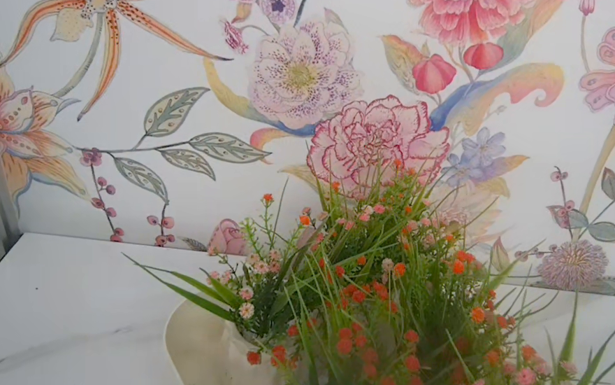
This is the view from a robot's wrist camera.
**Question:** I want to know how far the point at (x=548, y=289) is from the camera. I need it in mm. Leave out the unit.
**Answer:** 589

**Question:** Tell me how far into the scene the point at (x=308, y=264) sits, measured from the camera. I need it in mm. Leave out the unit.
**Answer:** 356

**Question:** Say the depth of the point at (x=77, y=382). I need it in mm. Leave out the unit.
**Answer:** 453

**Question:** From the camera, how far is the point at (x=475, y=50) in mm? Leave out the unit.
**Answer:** 454

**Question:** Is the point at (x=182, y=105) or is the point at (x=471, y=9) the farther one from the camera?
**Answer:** point at (x=182, y=105)

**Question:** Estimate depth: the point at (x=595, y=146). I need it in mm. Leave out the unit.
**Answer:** 495

